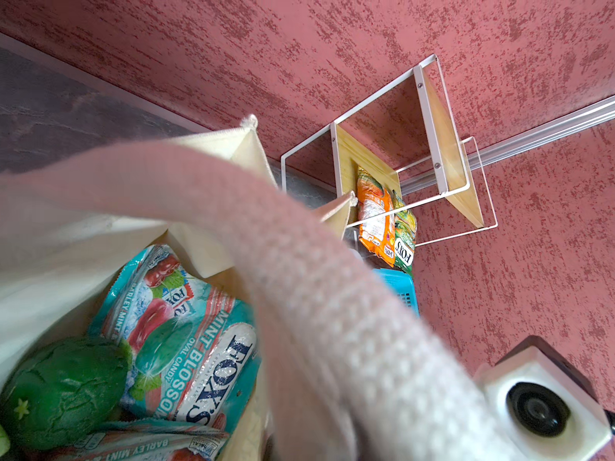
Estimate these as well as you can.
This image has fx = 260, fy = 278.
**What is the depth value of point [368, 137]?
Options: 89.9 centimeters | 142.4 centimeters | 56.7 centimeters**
56.7 centimeters

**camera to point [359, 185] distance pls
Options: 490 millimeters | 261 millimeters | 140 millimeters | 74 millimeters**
490 millimeters

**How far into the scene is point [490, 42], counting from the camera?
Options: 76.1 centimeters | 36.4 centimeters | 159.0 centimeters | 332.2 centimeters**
36.4 centimeters

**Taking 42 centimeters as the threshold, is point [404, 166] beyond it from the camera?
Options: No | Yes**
Yes

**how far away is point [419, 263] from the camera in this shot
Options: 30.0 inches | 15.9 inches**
30.0 inches

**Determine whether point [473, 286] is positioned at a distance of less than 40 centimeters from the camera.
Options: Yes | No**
No

